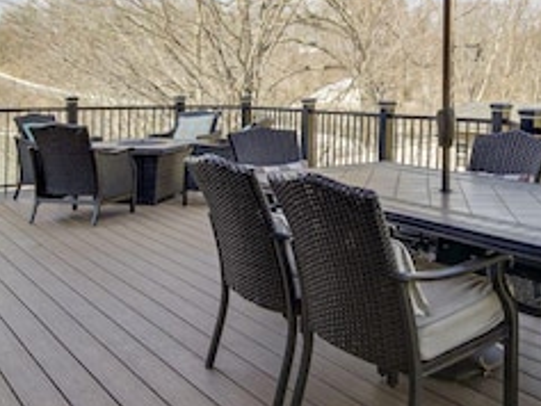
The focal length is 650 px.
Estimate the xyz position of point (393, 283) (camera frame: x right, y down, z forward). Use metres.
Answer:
(0.38, 0.23, 2.00)

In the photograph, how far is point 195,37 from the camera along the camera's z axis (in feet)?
33.8

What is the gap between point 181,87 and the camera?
35.4ft

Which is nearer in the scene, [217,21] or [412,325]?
[412,325]

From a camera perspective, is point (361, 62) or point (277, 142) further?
point (361, 62)

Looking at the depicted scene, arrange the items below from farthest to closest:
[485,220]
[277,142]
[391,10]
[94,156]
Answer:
1. [391,10]
2. [94,156]
3. [277,142]
4. [485,220]

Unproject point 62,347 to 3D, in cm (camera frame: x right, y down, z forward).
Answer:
(-93, 63, 323)

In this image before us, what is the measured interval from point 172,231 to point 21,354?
240 cm

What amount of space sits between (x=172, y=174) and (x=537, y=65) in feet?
23.1

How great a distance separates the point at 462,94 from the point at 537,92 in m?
1.44

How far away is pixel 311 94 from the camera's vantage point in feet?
35.9

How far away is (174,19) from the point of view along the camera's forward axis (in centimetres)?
1022

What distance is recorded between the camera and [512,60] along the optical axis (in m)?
10.2

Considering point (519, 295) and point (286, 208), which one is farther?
point (519, 295)

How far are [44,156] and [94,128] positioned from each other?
5.17 meters

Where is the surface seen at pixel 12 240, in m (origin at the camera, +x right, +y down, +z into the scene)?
(-1.93, 0.24, 5.22)

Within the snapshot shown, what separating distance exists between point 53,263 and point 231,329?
175 centimetres

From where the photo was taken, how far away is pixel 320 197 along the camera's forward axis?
2071 mm

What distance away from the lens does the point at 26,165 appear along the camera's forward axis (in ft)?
21.8

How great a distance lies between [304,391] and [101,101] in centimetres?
968

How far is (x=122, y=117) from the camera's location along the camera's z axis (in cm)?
1097

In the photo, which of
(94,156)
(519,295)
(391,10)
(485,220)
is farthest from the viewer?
(391,10)

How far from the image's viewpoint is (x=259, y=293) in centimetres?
266
